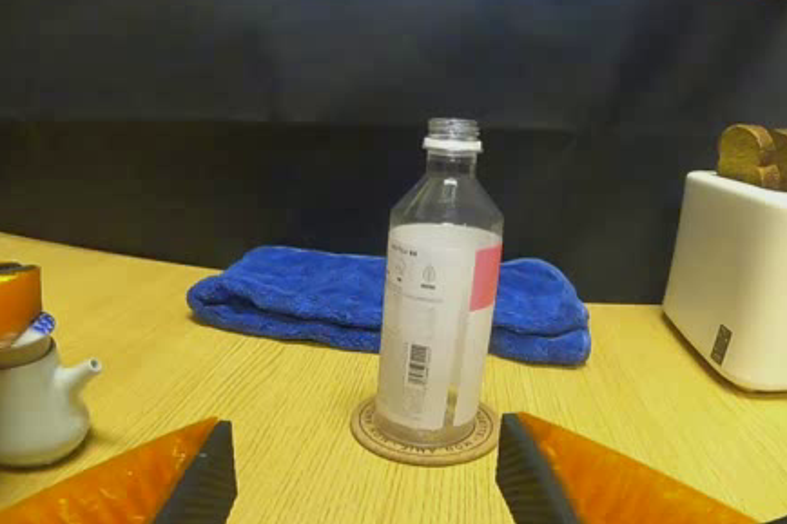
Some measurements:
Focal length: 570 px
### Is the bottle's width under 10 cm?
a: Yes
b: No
a

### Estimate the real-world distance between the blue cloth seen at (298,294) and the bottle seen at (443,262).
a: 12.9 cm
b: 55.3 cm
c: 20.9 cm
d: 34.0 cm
c

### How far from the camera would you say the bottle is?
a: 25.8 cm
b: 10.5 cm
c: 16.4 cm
a

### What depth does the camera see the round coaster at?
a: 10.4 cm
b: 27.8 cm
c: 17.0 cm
b

